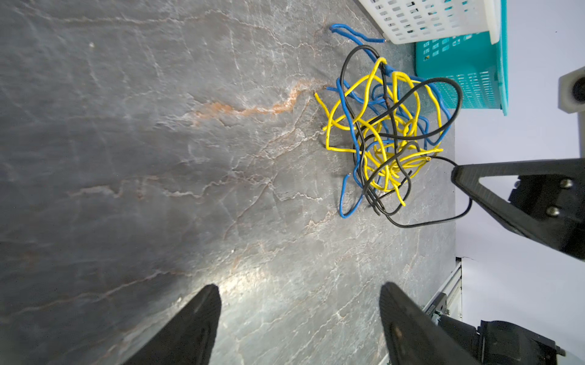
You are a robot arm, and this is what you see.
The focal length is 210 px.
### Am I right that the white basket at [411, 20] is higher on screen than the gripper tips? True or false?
True.

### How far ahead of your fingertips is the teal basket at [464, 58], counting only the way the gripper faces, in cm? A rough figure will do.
Looks like 26 cm.

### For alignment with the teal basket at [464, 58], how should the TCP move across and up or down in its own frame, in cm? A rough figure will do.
The sideways and vertical offset from the gripper's axis to the teal basket at [464, 58] is 24 cm right and 10 cm up.

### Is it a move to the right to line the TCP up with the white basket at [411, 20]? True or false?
true

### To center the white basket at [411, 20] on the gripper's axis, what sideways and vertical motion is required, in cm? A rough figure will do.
Move the gripper 13 cm right and 13 cm up.

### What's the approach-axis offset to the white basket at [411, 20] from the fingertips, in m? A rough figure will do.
0.21 m ahead.

